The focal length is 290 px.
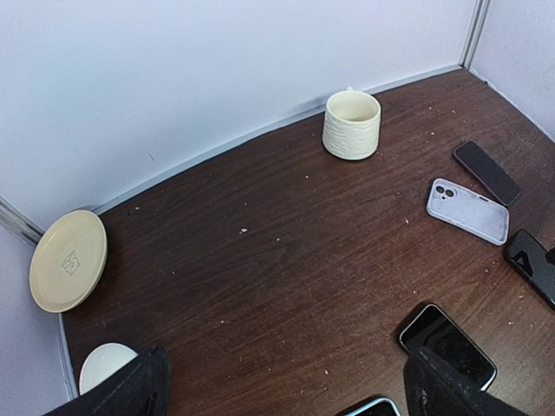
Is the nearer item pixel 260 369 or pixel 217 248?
pixel 260 369

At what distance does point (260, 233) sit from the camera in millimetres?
437

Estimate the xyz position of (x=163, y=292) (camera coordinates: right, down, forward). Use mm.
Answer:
(-182, 112, 400)

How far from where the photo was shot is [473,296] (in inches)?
13.86

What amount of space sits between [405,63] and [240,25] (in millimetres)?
430

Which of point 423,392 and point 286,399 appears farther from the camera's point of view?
point 286,399

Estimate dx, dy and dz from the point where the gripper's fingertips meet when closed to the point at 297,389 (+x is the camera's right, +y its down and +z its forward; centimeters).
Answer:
(1.4, 16.0, 22.6)

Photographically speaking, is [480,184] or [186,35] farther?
[480,184]

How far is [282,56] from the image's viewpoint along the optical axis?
46.7 cm

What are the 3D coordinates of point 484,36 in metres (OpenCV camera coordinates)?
(0.560, -0.509, 0.583)

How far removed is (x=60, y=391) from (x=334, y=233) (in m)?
0.527

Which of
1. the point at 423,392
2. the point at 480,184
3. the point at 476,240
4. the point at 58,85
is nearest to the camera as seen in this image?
the point at 423,392

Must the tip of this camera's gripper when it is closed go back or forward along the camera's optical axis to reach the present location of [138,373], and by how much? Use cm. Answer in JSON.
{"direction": "back", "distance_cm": 1.9}

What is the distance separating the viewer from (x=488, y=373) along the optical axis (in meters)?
0.286

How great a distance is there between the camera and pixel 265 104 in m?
0.534

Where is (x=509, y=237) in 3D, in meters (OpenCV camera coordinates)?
(0.375, 0.033, 0.391)

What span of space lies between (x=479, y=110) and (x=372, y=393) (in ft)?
2.083

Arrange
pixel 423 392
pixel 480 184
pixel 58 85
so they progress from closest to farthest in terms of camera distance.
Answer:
1. pixel 423 392
2. pixel 58 85
3. pixel 480 184

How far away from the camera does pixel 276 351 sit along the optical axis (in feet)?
1.138

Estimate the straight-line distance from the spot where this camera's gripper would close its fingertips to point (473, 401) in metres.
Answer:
0.062

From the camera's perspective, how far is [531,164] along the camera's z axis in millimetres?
464

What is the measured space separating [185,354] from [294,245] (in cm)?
22.0

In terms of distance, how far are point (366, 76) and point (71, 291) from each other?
0.732 m

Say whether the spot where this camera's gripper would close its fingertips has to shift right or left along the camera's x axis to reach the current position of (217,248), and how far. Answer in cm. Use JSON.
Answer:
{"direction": "left", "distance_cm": 10.4}

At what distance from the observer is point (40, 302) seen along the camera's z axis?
370mm

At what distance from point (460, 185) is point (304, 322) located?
0.353 meters

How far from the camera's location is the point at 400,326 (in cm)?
34.6
